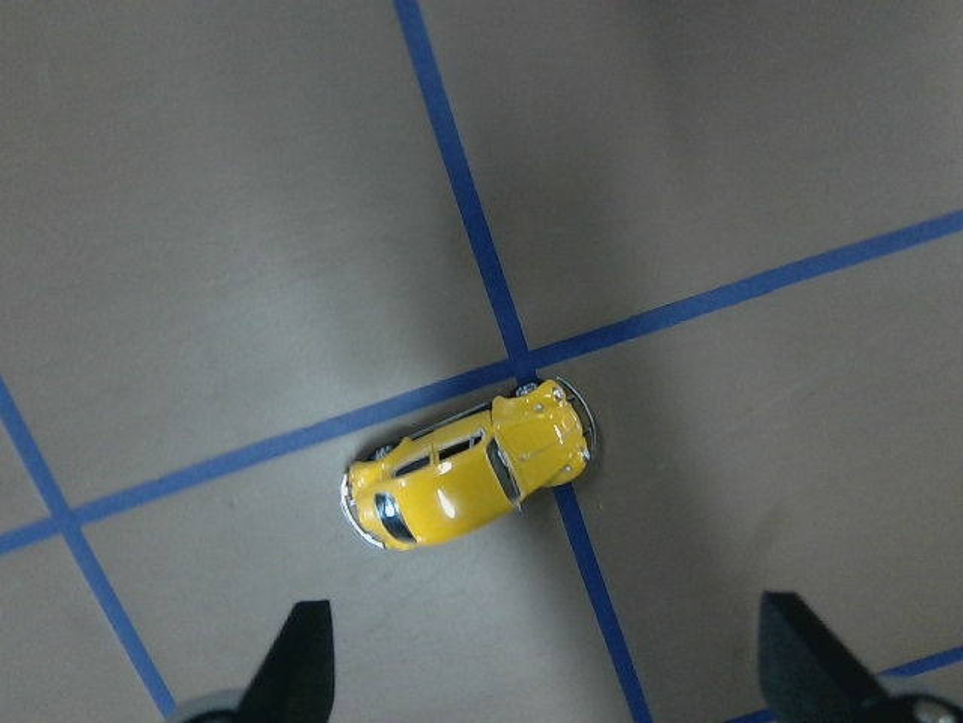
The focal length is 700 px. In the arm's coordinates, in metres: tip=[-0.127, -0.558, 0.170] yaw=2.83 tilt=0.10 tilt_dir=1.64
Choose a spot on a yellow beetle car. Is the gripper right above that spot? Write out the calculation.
Yellow beetle car: at (429, 488)
Spot straight below the gripper: (501, 417)
Error right in the picture ~ -0.033 m
Error up in the picture ~ -0.027 m
Picture right, in the arm's axes = (cos(yaw), sin(yaw)) = (cos(2.83), sin(2.83)) = (-0.952, 0.307)
Picture up, in the arm's axes = (-sin(yaw), cos(yaw)) = (-0.307, -0.952)
Move = error right * picture right + error up * picture up = -0.033 * (-0.952, 0.307) + (-0.027) * (-0.307, -0.952) = (0.040, 0.016) m
New position = tip + move = (-0.127, -0.558) + (0.040, 0.016) = (-0.087, -0.542) m
Length of the move = sqrt(0.040**2 + 0.016**2) = 0.043 m
Lined up (within 0.02 m)? 0.043 >= 0.02, so no
